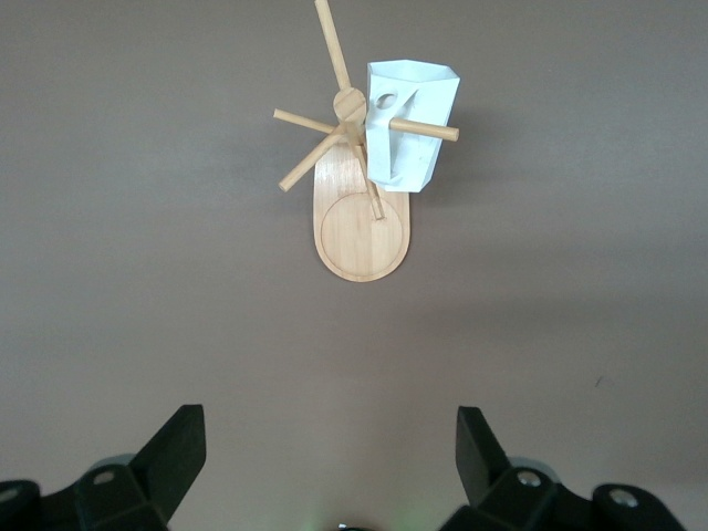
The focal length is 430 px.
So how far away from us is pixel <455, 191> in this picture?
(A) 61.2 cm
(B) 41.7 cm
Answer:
A
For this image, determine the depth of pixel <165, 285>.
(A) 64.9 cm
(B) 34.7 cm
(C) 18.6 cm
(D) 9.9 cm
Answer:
A
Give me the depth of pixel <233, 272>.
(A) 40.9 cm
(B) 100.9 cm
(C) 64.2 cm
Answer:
C
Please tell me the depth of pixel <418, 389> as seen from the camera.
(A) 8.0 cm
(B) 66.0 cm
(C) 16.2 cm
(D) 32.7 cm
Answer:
B
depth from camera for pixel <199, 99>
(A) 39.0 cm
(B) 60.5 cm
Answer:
B
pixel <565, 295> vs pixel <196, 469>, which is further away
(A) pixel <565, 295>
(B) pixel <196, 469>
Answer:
A
